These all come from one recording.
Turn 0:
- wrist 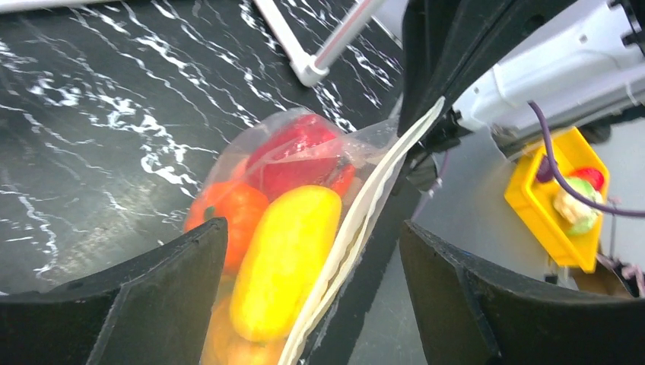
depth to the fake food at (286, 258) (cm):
21.3
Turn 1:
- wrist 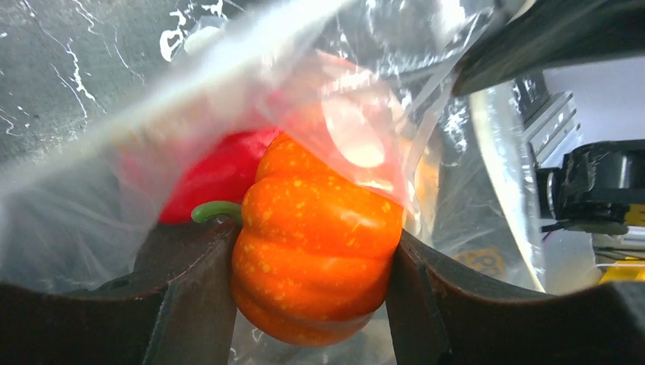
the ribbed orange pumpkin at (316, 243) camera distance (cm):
9.4
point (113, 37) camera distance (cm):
19.3
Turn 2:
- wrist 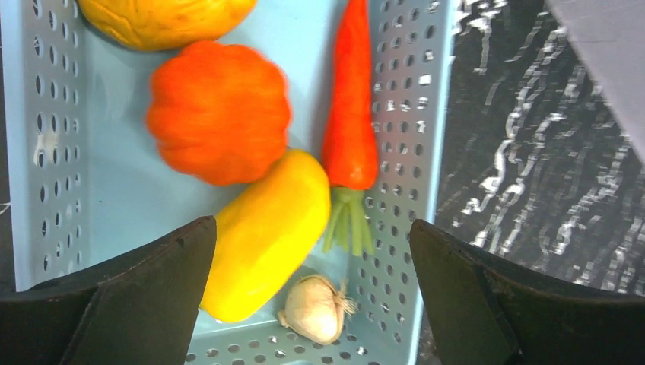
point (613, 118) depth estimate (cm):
43.6
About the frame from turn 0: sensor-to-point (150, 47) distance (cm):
43.0
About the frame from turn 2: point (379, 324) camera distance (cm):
24.9
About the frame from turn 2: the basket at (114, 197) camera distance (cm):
20.5
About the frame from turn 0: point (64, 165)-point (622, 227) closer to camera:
point (64, 165)
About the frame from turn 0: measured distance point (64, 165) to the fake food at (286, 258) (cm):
28.9
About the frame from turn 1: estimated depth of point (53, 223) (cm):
17.3
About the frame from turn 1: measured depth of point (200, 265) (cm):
9.0
